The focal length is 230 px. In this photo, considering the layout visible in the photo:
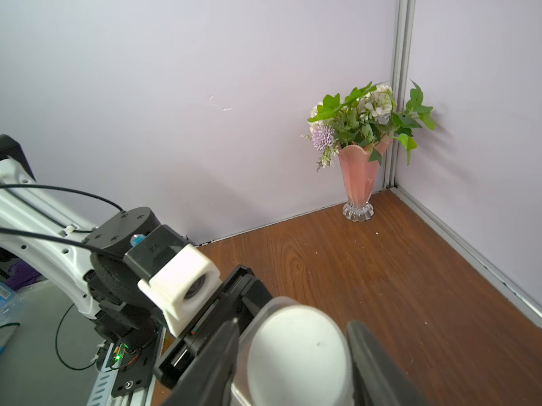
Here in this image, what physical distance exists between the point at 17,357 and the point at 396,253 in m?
0.94

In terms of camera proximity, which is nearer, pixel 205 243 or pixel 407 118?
pixel 407 118

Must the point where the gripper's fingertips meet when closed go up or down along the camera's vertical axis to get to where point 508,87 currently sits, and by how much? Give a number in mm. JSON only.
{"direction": "up", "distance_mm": 235}

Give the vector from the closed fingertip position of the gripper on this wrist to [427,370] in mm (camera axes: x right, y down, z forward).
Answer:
(256, 210, 270)

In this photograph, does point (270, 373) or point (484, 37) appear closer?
point (270, 373)

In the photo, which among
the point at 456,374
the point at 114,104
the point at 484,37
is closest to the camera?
the point at 456,374

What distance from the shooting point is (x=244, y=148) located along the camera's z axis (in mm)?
628

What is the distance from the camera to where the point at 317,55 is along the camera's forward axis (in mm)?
548

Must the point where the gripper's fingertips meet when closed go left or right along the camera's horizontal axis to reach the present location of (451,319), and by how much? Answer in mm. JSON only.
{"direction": "right", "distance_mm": 337}

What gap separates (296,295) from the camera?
52.5cm

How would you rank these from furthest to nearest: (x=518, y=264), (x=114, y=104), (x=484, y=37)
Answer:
(x=114, y=104) → (x=518, y=264) → (x=484, y=37)

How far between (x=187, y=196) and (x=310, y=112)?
1.346 ft

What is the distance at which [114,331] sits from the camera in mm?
453

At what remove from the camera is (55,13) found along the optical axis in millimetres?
457

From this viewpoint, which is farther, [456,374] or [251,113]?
[251,113]

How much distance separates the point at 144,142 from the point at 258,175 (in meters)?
0.30

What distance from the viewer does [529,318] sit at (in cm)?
38.6

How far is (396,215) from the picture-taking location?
0.65 m

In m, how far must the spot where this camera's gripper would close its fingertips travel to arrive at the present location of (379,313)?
0.45

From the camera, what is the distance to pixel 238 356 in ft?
0.29

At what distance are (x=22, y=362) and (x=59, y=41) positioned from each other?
0.67 m

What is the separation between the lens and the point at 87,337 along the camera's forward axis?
571mm

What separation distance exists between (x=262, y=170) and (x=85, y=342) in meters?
0.58

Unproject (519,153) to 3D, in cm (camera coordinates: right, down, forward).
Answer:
(43.2, -8.1, 37.2)

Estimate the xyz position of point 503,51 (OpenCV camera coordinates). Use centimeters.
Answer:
(38.9, -23.8, 36.2)

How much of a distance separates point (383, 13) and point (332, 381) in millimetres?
705

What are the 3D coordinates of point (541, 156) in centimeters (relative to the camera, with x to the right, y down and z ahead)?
(43.5, -7.0, 34.2)
